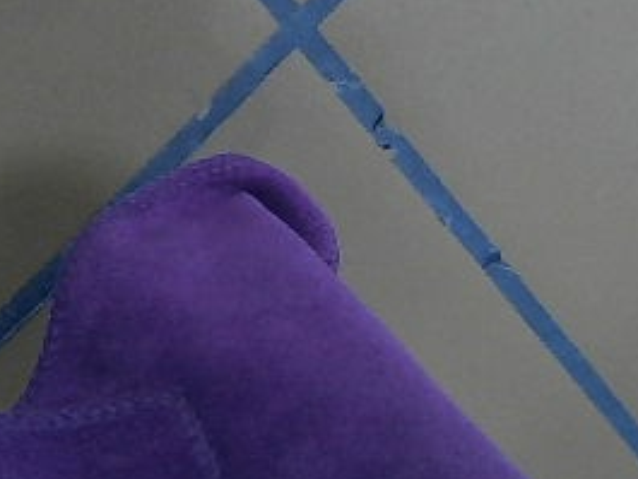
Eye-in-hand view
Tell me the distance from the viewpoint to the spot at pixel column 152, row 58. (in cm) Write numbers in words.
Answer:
Thirty-seven centimetres.
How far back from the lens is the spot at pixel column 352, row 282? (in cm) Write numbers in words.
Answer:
Forty-three centimetres.
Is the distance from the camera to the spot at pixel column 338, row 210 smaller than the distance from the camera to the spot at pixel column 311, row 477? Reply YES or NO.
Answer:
NO.
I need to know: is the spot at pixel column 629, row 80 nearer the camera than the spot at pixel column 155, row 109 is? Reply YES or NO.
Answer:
NO.
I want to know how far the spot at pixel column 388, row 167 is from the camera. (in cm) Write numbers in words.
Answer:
Forty-two centimetres.
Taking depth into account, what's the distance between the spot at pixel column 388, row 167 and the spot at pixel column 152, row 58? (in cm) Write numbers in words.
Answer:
Ten centimetres.
